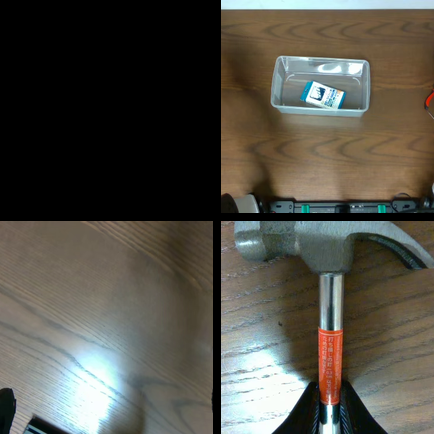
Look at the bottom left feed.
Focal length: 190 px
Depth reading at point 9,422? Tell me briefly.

Roughly 0.094 metres.

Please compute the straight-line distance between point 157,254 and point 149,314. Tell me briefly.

0.111 metres

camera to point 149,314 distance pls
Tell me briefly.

That's 0.361 metres.

